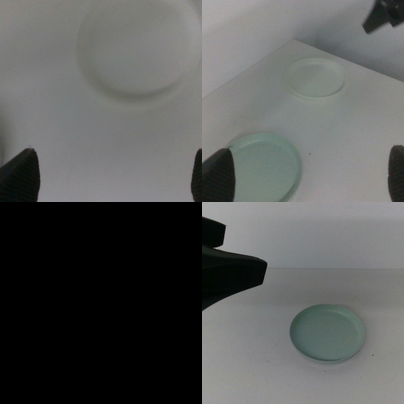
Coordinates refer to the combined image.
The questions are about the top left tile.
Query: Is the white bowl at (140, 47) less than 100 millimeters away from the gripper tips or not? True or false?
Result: false
